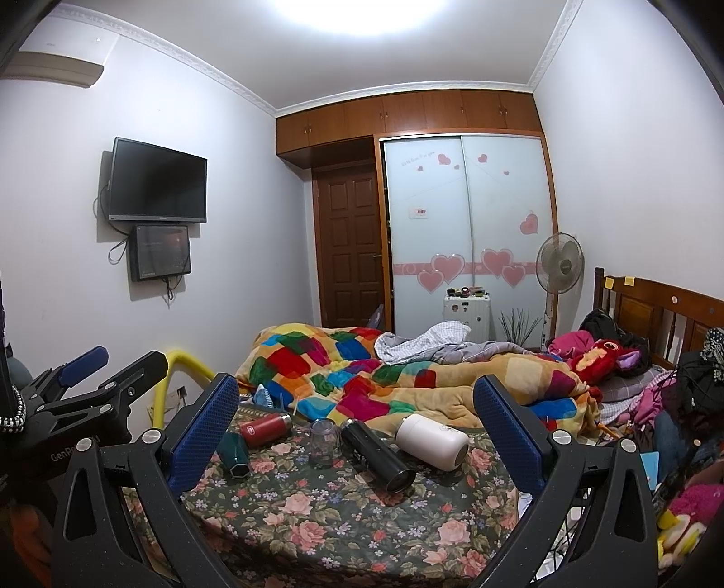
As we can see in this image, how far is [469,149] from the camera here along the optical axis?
1998mm

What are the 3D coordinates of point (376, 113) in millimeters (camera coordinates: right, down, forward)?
(218, -1695, 2139)

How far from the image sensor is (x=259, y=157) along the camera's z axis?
87.09 inches

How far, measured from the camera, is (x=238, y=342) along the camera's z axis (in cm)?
199.5

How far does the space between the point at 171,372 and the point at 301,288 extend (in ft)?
6.149

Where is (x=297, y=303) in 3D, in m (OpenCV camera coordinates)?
(-0.588, 0.041, 2.976)

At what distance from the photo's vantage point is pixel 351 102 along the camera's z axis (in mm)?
2176

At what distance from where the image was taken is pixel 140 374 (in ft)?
0.400

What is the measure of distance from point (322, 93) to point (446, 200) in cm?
154.7

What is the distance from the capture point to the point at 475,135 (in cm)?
195.0

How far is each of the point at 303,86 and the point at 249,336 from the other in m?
2.248

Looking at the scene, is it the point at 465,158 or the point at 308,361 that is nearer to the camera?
the point at 308,361

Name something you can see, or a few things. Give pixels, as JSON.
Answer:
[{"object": "clear cup", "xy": [325, 443]}]

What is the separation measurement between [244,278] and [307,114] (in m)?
1.734

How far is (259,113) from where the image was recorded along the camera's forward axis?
212.9cm

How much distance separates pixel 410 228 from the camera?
2292 millimetres

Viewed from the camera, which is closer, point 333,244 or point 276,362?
point 276,362
